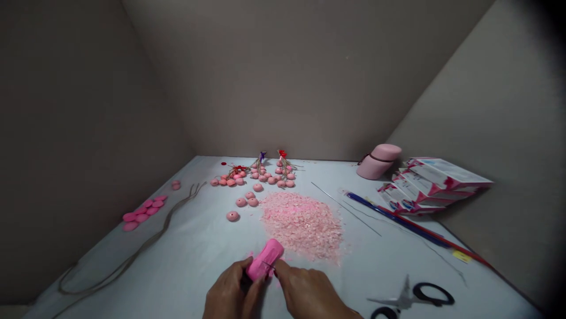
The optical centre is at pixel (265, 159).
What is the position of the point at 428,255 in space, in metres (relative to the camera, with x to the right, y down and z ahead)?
(0.341, 0.266, 0.288)

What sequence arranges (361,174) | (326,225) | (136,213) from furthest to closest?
(361,174)
(136,213)
(326,225)

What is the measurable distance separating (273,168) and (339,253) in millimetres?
366

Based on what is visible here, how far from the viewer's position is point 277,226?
32.9 centimetres

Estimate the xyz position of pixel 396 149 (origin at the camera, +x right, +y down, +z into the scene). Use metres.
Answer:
(0.410, -0.043, 0.432)

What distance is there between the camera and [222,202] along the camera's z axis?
1.323 feet

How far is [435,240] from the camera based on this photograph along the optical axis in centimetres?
31.4

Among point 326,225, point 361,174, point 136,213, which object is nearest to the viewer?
point 326,225

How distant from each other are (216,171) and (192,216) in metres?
0.218

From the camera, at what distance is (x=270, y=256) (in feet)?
0.859

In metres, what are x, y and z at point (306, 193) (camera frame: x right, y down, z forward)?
(0.126, 0.143, 0.435)

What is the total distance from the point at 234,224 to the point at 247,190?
13.9cm

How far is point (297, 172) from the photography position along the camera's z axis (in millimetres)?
535

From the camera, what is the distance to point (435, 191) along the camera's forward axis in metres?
0.301

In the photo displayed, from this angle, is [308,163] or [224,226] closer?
[224,226]

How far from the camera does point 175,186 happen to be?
1.482 feet

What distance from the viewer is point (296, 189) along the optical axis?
44.8cm

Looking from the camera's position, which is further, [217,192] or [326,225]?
[217,192]

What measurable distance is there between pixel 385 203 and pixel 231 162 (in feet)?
1.838

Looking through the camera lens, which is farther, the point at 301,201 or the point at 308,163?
the point at 308,163

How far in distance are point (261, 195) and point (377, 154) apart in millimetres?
416

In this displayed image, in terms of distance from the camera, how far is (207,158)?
2.026 ft

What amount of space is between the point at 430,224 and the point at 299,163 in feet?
1.380
